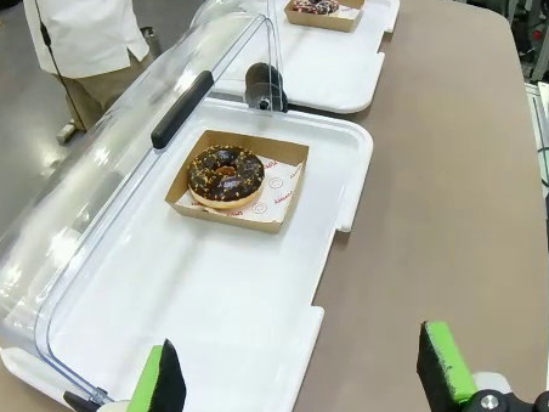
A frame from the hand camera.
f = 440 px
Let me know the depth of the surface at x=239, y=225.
19.4 inches.

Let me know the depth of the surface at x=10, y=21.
117.9 inches.

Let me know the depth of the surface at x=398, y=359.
15.7 inches.

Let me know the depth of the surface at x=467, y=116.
24.9 inches.

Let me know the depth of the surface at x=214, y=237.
19.3 inches.

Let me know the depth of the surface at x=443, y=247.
18.9 inches.

